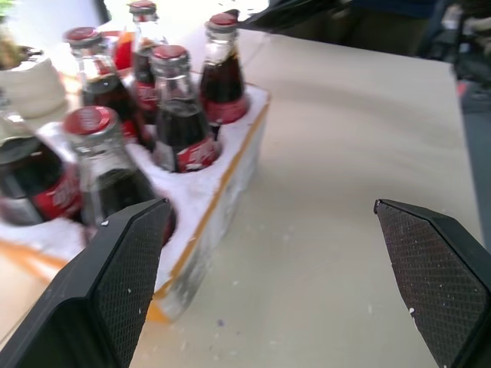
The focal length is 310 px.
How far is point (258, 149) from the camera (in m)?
0.371
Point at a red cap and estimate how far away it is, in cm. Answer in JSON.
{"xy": [87, 120], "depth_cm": 15.9}
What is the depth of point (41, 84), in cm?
45.4
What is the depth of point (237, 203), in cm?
34.0
